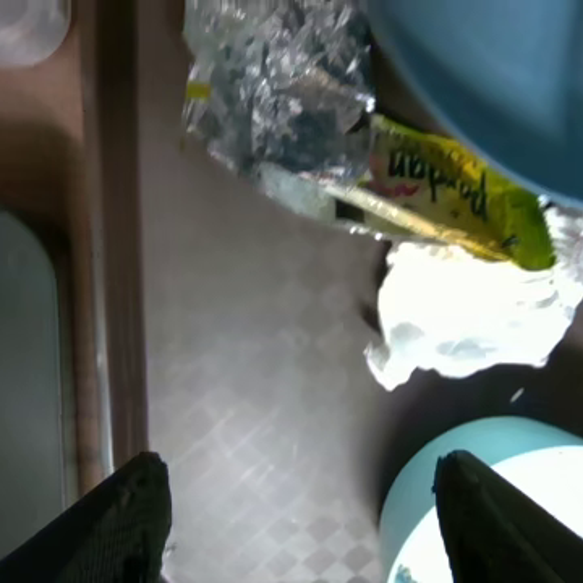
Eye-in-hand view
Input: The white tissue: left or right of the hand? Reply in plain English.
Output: Compared with the jaws, the white tissue is off to the right.
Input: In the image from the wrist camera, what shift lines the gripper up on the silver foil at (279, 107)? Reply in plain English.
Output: You point straight at the silver foil at (279, 107) after moving 6 millimetres left and 51 millimetres up.
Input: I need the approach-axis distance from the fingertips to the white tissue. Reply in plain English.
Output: Along the gripper's pointing direction, the white tissue lies ahead of the fingertips by 89 millimetres.
